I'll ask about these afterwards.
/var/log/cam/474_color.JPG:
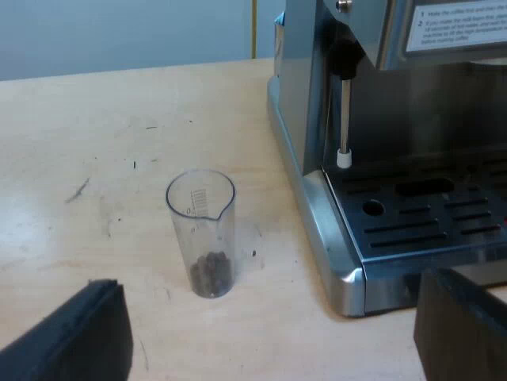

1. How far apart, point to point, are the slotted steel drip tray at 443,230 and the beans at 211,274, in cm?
~19.8 cm
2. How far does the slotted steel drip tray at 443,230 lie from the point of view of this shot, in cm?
~40.6 cm
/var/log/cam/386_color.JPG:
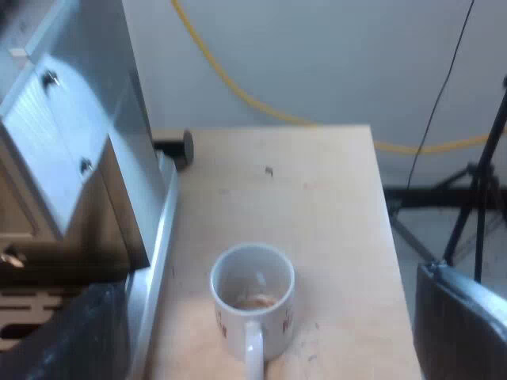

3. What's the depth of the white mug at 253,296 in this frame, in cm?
~53.7 cm
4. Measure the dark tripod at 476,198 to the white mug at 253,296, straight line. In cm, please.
~90.0 cm
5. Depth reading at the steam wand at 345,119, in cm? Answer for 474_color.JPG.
~39.4 cm
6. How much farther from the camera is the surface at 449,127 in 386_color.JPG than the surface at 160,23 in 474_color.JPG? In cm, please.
35.0 cm
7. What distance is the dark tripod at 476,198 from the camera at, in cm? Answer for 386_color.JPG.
~123.8 cm
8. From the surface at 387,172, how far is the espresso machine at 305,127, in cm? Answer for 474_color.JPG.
~9.2 cm
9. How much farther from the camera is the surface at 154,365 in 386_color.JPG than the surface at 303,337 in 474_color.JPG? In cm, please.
10.5 cm
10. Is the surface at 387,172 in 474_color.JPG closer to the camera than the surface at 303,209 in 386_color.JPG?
yes
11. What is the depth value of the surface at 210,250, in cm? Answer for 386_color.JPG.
~60.9 cm
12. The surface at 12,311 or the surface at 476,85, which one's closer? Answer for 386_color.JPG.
the surface at 12,311
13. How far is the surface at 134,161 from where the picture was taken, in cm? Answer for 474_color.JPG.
~55.1 cm
